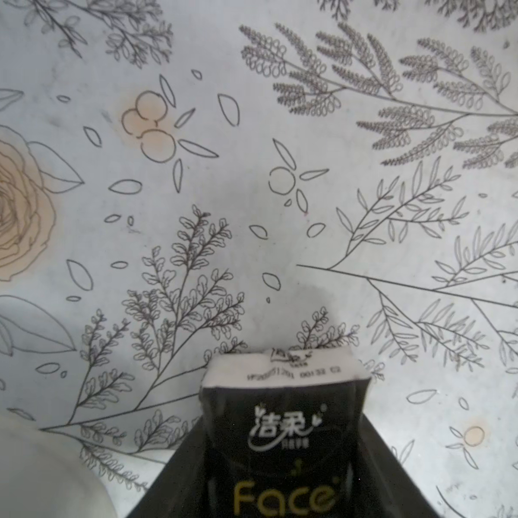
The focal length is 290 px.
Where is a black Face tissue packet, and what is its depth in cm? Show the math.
Pixel: (281, 400)
Edges: (206, 432), (357, 432)
Apparent size = 357 − 206 = 151 px
Real size ≈ 3.9 cm
Depth = focal length × real size ÷ apparent size = 290 × 3.9 ÷ 151 = 7.5 cm
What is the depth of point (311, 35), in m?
0.086
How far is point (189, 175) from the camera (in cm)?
8.7
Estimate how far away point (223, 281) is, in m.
0.093
